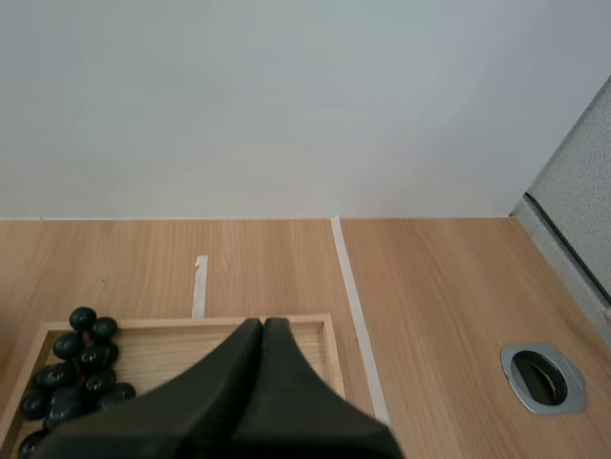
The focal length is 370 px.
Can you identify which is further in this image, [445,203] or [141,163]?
[445,203]

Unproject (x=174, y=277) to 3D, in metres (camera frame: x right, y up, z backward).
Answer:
(-0.144, -0.048, -0.398)

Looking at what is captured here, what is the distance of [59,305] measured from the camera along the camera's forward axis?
0.361 meters

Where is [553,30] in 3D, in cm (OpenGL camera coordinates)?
(22.5, 18.7, -33.7)

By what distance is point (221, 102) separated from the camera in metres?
0.348

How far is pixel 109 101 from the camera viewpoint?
1.095ft

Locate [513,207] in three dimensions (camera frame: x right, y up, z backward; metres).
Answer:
(0.288, 0.037, -0.516)

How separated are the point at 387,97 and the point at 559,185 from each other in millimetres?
264

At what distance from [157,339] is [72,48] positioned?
257mm

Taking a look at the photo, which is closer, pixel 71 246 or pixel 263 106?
pixel 263 106

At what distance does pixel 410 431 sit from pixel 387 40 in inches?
13.51

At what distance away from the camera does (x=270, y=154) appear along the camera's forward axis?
40.1 cm

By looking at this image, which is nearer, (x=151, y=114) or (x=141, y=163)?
(x=151, y=114)

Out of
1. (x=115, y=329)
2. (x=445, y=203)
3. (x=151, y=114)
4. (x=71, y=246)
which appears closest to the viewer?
(x=115, y=329)

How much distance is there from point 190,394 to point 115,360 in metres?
0.301

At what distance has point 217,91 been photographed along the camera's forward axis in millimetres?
339

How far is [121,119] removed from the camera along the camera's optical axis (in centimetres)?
34.8

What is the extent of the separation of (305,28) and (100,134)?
0.220 m

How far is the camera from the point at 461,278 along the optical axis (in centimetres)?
44.1

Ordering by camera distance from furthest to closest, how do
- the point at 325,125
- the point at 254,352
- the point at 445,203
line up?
the point at 445,203, the point at 325,125, the point at 254,352

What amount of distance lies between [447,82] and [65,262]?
438 mm

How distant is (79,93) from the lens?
32.4 cm

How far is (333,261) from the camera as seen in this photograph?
438 mm
